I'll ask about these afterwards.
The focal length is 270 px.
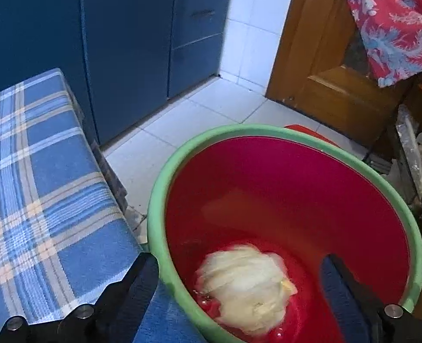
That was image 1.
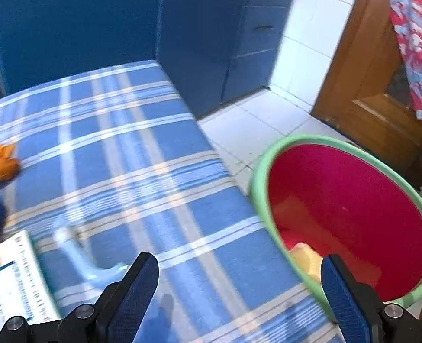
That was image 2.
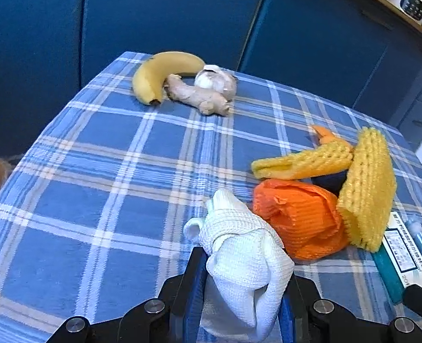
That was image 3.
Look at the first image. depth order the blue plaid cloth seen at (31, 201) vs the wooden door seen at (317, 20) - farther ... wooden door
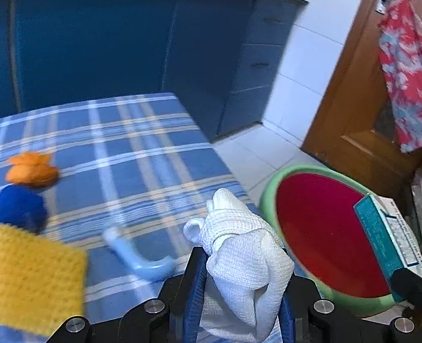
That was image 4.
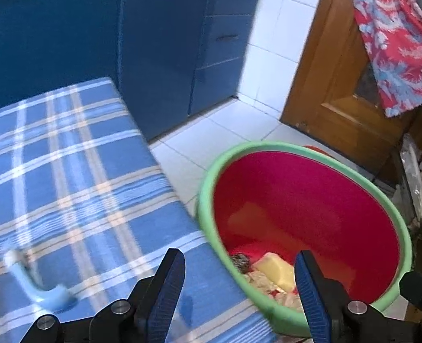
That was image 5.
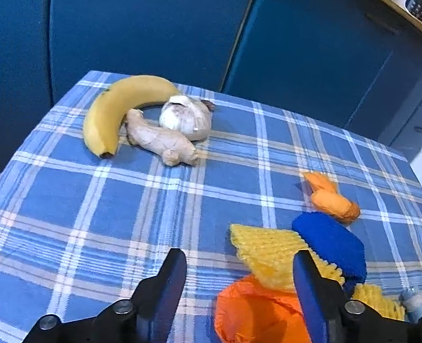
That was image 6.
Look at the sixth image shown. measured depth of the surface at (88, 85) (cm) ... 32
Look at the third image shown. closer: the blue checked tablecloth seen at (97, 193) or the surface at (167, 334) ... surface at (167, 334)
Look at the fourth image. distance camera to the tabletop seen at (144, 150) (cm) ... 33
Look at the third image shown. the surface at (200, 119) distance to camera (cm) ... 30
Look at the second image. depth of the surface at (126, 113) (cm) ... 30
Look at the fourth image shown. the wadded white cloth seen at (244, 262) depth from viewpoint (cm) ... 8
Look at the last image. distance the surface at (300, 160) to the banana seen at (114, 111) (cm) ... 21
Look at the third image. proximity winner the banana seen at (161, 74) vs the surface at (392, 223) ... surface at (392, 223)
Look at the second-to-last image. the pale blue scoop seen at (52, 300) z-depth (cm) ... 14
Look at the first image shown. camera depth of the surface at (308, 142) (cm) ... 29
